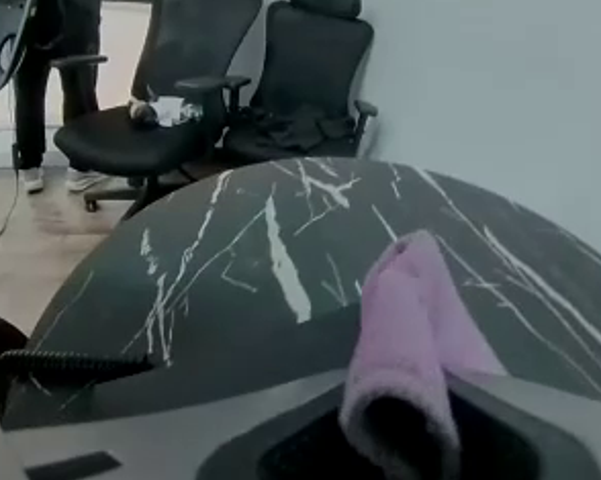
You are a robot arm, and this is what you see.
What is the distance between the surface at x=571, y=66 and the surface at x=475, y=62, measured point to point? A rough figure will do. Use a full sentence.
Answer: From the surface at x=571, y=66 to the surface at x=475, y=62 it is 33 centimetres.
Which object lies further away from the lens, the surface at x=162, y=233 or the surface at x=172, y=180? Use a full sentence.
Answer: Between the surface at x=172, y=180 and the surface at x=162, y=233, the one that lies farther from the camera is the surface at x=172, y=180.
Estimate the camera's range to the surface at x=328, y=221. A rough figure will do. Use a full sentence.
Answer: Seen from the camera, the surface at x=328, y=221 lies at a depth of 38 centimetres.
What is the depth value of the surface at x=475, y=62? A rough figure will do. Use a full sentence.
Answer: Measured from the camera, the surface at x=475, y=62 is 72 centimetres away.
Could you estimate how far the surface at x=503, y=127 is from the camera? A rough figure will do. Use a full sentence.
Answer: The camera is separated from the surface at x=503, y=127 by 64 centimetres.
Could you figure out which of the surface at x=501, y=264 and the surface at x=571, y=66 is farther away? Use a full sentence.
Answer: Of the surface at x=501, y=264 and the surface at x=571, y=66, the camera is farther from the surface at x=571, y=66.
